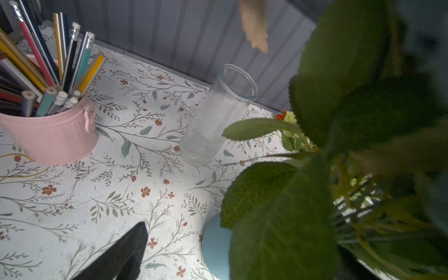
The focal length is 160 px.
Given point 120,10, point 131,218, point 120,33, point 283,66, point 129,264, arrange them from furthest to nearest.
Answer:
point 283,66, point 120,33, point 120,10, point 131,218, point 129,264

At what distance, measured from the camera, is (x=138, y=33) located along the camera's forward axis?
0.425 meters

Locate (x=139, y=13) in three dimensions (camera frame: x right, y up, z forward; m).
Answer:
(-0.210, 0.294, 0.387)

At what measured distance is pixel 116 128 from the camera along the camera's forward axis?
0.317 metres

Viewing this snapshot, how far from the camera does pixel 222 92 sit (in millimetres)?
222

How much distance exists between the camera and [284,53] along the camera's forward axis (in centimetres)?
48.1

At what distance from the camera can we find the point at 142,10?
0.384m

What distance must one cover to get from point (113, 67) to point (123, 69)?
0.064 feet

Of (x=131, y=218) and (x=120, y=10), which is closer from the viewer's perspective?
(x=131, y=218)

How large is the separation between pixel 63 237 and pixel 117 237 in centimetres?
6.4

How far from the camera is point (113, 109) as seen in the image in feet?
1.095

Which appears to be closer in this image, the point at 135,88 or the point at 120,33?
the point at 135,88

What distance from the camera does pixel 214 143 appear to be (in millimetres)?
304

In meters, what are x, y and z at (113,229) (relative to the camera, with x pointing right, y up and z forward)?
(-0.169, -0.127, 0.240)

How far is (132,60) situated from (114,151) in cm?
26.0

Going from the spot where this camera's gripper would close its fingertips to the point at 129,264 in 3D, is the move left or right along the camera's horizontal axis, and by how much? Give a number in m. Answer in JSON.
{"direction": "left", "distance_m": 0.049}

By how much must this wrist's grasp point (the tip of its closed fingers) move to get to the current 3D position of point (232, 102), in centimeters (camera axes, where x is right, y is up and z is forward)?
(1.3, 10.1, 13.2)

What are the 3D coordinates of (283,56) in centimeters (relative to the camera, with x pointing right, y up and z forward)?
(18.6, 24.5, 49.2)

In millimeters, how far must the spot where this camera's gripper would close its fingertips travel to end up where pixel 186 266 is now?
226

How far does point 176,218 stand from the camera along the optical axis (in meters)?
0.286

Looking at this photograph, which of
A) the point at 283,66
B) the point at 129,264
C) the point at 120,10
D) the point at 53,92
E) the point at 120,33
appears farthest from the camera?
the point at 283,66

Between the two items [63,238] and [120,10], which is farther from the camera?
[120,10]

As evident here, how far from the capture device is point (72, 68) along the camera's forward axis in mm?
208

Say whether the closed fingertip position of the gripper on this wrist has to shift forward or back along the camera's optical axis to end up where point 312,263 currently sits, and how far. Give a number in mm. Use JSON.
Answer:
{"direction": "back", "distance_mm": 50}

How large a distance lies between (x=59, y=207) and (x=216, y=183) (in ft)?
0.834

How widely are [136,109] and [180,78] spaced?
17.2 centimetres

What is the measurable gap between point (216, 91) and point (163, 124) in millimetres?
195
